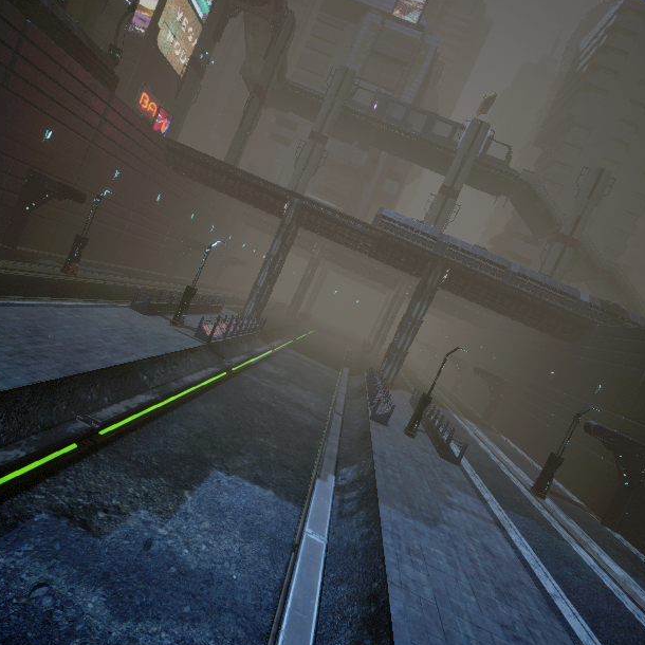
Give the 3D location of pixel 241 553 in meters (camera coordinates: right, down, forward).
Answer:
(-1.90, 5.43, 8.05)

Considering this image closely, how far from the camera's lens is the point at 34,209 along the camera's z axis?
68.8 feet

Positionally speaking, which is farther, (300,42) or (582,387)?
(300,42)

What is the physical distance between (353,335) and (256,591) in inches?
2522

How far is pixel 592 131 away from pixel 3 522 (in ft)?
233

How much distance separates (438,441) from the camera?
1885 cm

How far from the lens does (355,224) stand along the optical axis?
1168 inches

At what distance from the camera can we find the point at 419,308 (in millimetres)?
31481

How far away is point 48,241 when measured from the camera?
78.7 ft

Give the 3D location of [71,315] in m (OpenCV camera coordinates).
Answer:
(-10.76, -0.31, 14.64)

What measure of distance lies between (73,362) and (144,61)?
4039cm

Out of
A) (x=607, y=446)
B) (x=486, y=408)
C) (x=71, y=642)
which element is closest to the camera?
(x=71, y=642)

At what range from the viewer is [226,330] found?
21745mm

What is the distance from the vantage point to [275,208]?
29707mm

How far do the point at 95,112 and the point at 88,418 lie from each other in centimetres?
2350

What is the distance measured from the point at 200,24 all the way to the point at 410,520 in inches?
2164

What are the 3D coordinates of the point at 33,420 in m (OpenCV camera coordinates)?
(-7.40, 2.50, 8.79)

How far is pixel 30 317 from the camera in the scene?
12.7m

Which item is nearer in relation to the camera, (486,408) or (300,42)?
(486,408)

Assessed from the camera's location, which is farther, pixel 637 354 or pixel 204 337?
pixel 637 354

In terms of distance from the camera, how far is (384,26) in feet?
170

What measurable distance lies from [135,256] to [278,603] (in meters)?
33.6

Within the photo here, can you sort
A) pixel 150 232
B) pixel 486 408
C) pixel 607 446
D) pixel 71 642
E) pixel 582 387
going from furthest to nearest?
pixel 486 408
pixel 150 232
pixel 582 387
pixel 607 446
pixel 71 642
